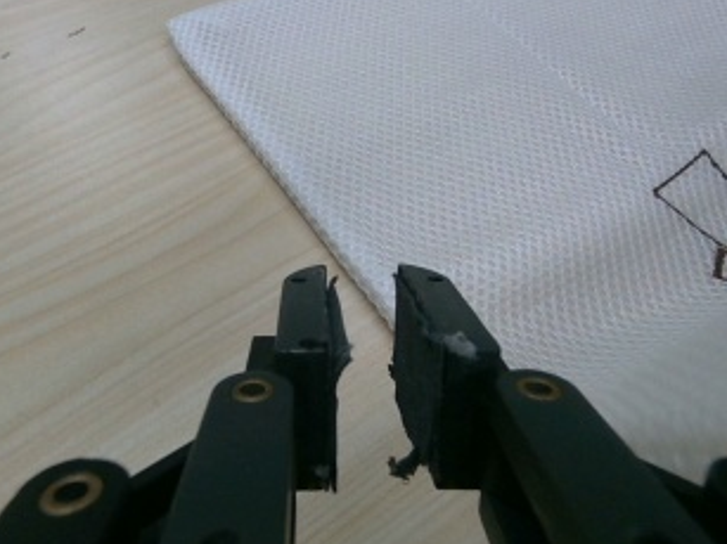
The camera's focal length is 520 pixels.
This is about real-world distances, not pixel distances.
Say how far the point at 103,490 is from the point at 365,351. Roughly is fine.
12 cm
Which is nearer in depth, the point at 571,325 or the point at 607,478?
the point at 607,478
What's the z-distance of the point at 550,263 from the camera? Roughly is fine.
19 cm
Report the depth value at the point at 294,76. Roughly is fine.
23 cm
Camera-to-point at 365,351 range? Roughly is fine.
17 cm
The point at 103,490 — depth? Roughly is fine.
6 cm
